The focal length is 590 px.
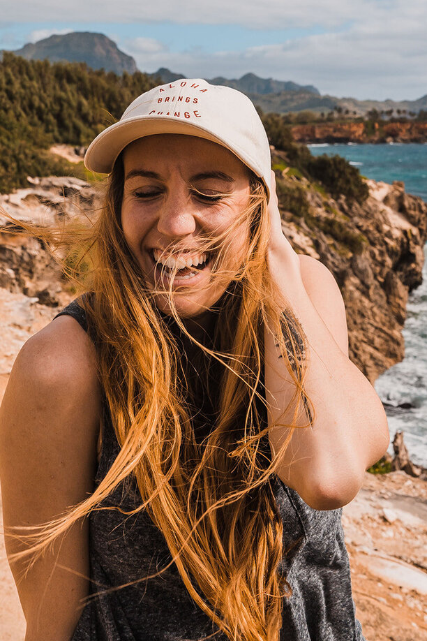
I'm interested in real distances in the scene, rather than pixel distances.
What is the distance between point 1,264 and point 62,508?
7.99m

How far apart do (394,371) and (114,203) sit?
43.3 ft

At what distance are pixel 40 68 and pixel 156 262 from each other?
781 inches

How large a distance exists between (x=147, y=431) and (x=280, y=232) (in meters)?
0.77

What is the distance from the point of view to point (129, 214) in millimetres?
1639

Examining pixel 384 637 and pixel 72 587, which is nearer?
pixel 72 587

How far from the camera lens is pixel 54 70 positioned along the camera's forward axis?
19301 mm

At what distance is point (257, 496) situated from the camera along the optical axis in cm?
164

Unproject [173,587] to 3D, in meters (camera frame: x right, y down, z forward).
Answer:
(-0.10, 0.69, 1.55)

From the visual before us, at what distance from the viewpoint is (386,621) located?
3.60m

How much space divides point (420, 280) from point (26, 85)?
1406cm

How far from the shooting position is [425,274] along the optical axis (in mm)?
23461

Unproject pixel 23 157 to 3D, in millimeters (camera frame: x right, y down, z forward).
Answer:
(-3946, -3385, 12043)

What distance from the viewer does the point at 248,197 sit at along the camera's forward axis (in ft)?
5.55

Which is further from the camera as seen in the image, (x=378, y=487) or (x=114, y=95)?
(x=114, y=95)

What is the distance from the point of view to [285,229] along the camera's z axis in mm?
13006

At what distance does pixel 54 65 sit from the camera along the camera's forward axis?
1969 centimetres

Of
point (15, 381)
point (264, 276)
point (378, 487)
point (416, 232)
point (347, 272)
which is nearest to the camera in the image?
point (15, 381)

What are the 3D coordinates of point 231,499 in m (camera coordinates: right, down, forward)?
(0.05, 0.48, 1.59)

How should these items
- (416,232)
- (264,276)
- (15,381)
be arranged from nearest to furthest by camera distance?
(15,381) < (264,276) < (416,232)

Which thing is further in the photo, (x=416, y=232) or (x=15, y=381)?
(x=416, y=232)

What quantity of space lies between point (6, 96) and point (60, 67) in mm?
4454

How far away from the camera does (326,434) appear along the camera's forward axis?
4.95 feet
